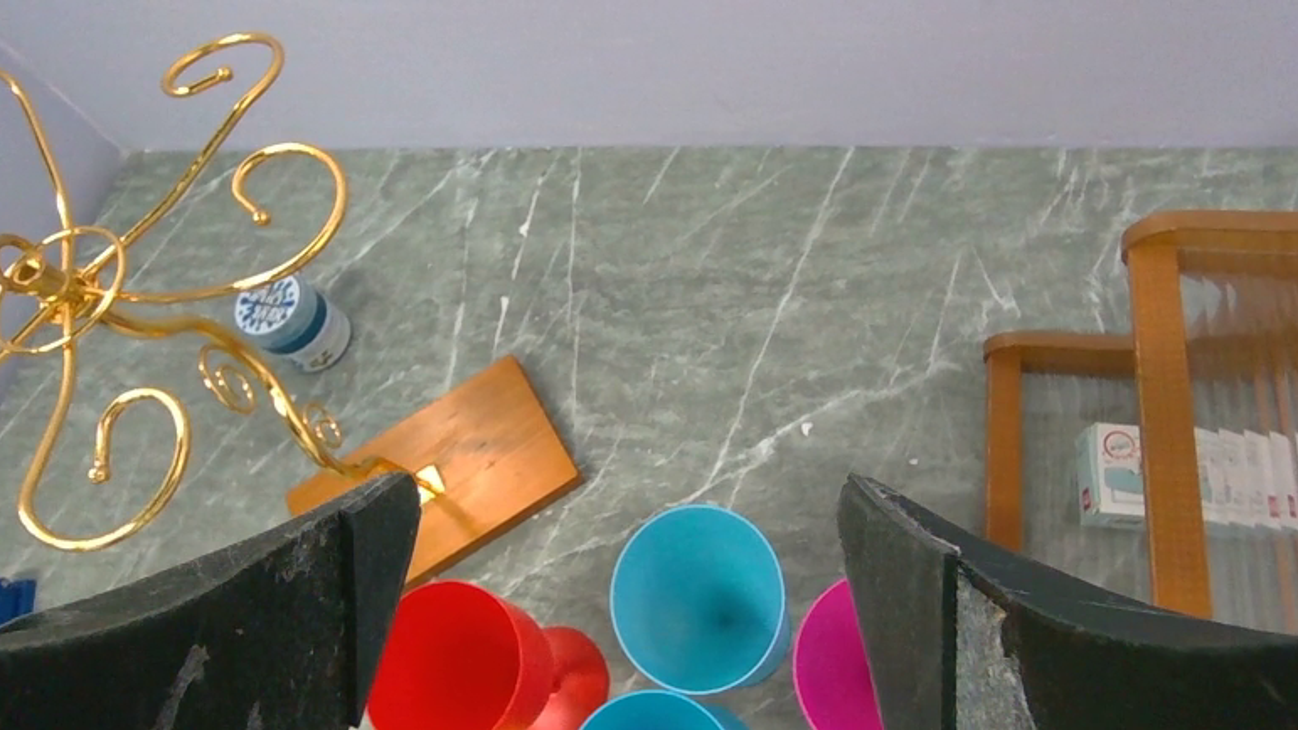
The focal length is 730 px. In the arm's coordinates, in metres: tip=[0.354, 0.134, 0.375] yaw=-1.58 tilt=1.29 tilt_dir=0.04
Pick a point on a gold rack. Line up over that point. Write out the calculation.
Gold rack: pixel (78, 290)
Where the gripper would land: (750, 640)
Error right in the picture ≈ -0.225 m
Error up in the picture ≈ 0.105 m
Picture right, in the arm's axes = (cos(yaw), sin(yaw)) = (cos(-1.58), sin(-1.58)) = (-0.009, -1.000)
Picture up, in the arm's axes = (-sin(yaw), cos(yaw)) = (1.000, -0.009)
Move = error right × picture right + error up × picture up = -0.225 × (-0.009, -1.000) + 0.105 × (1.000, -0.009) = (0.107, 0.224) m
New position = tip + move = (0.354, 0.134) + (0.107, 0.224) = (0.461, 0.358) m
Distance to move = √(0.107² + 0.224²) = 0.248 m
Already lined up (within 0.02 m)? 0.248 ≥ 0.02, so no
